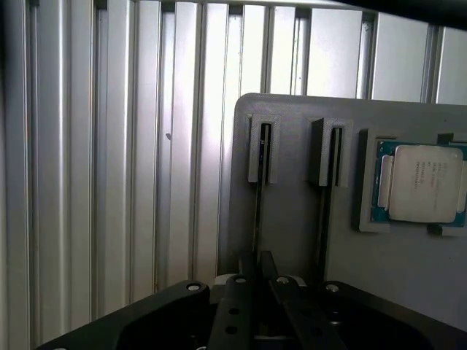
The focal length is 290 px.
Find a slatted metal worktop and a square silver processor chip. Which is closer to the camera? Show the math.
Slatted metal worktop: at (110, 182), depth ≈ 17.8 cm
Square silver processor chip: at (419, 182), depth ≈ 15.5 cm
Compare the depths: 15.5 < 17.8
Closer to the camera: square silver processor chip
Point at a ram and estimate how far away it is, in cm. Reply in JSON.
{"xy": [258, 212], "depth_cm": 16.7}
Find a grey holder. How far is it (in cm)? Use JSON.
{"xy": [292, 218], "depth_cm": 17.1}
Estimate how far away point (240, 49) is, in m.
0.172
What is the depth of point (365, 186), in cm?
15.8
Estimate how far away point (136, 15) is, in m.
0.171
